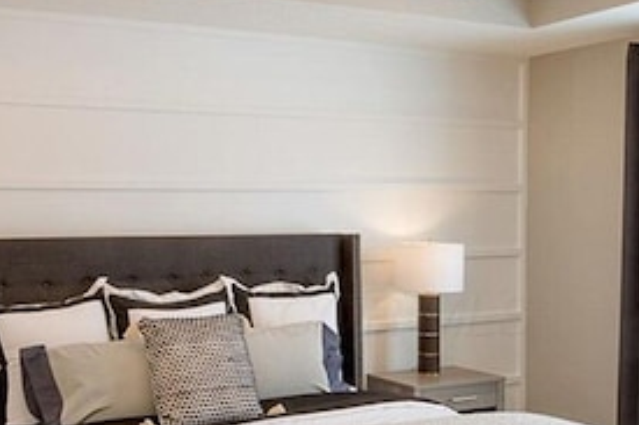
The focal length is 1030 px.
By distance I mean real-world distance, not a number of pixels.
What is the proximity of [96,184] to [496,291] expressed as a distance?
2.34 metres

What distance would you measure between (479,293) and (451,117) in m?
0.99

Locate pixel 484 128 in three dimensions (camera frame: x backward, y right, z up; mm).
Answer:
(-5722, 915, 458)

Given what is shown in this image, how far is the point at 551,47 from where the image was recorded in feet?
17.9

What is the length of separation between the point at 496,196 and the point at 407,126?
0.71 m

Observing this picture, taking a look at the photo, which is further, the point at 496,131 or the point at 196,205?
the point at 496,131

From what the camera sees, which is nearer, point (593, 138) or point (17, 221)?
point (17, 221)

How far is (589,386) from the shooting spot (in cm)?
537

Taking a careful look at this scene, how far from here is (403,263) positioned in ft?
16.9

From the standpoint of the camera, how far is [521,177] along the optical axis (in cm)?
584

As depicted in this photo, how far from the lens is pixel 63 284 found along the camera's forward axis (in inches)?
174

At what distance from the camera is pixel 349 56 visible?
5286 mm

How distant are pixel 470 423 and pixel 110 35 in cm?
242

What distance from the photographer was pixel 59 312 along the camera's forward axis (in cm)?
421

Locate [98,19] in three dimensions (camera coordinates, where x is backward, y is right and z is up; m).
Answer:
(-4.63, -0.95, 0.82)

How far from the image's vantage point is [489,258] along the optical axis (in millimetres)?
5755

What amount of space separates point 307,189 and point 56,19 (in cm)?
140

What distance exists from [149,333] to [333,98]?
181 centimetres

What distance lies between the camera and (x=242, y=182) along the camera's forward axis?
4.99 meters

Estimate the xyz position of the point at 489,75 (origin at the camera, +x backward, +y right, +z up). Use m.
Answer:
(-5.73, 0.94, 0.75)
